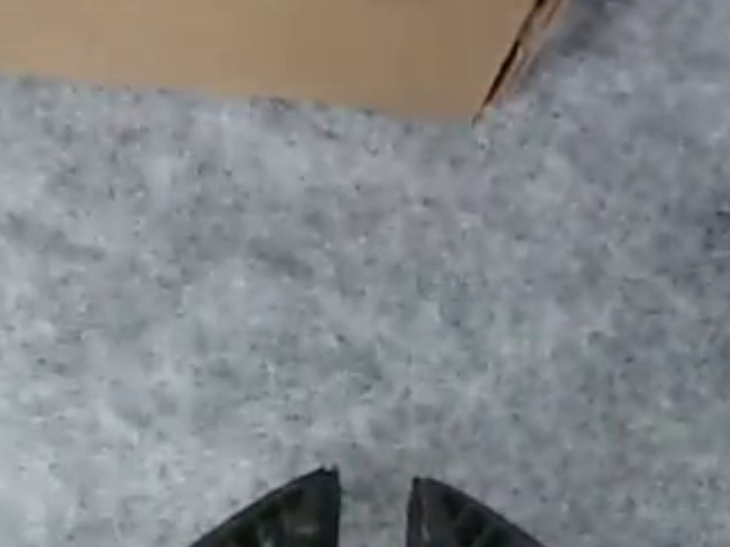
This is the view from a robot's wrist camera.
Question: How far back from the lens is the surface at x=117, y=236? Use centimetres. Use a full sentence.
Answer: The surface at x=117, y=236 has a depth from the camera of 15.9 centimetres.

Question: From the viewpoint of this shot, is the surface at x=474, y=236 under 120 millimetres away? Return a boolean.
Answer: False

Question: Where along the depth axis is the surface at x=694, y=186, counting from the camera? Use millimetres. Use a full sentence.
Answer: The camera is separated from the surface at x=694, y=186 by 163 millimetres.

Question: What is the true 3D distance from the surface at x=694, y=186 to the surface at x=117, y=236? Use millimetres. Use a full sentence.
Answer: The distance from the surface at x=694, y=186 to the surface at x=117, y=236 is 90 millimetres.

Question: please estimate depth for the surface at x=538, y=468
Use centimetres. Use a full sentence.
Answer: The surface at x=538, y=468 appears at a camera distance of 15.4 centimetres.

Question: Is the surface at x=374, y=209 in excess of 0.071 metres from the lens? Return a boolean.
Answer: True

